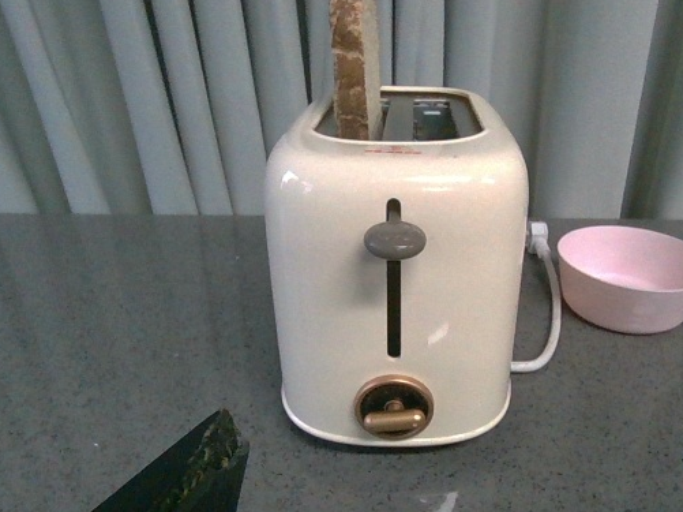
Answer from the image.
sideways move needed to align with the cream two-slot toaster near [397, 296]? Reply in plain English.
Answer: 0.014 m to the left to line up with the cream two-slot toaster near [397, 296].
